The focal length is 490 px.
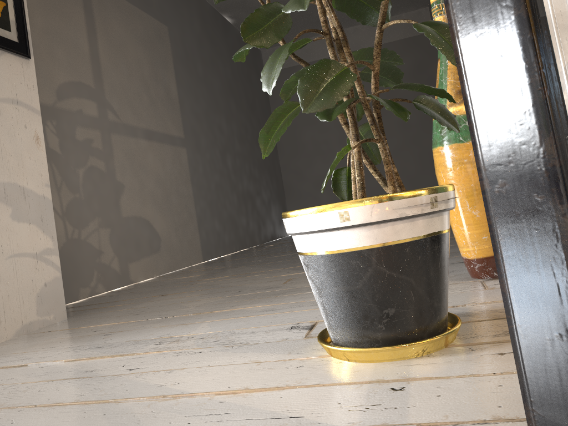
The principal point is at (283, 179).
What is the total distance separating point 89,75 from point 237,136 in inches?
111

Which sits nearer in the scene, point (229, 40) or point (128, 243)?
point (128, 243)

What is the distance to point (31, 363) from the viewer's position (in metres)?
1.35

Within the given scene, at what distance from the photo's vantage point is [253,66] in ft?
24.1

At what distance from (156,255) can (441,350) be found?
317 centimetres

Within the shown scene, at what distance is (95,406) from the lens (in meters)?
0.91

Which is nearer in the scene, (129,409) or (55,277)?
(129,409)

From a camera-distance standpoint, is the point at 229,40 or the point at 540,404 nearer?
the point at 540,404

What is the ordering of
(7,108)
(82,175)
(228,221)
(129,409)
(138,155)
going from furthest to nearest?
1. (228,221)
2. (138,155)
3. (82,175)
4. (7,108)
5. (129,409)

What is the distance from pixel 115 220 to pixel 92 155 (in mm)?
471

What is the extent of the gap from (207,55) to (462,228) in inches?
181

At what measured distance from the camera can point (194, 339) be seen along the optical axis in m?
1.33

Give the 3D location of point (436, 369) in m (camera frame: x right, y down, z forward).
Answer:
(0.25, 0.31, 0.81)

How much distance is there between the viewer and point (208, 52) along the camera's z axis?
5650mm

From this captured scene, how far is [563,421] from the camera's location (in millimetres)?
433

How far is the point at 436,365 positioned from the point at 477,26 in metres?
0.58

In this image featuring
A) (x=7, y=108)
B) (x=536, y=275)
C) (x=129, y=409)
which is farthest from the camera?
(x=7, y=108)

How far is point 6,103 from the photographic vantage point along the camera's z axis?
2.05 m

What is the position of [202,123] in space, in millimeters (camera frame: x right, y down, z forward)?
(-846, -578, 5109)

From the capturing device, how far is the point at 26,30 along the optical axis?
222 cm

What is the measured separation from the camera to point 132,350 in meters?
1.30

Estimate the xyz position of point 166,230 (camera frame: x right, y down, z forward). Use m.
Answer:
(-0.96, 0.42, 4.01)

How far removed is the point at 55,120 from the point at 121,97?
81 centimetres
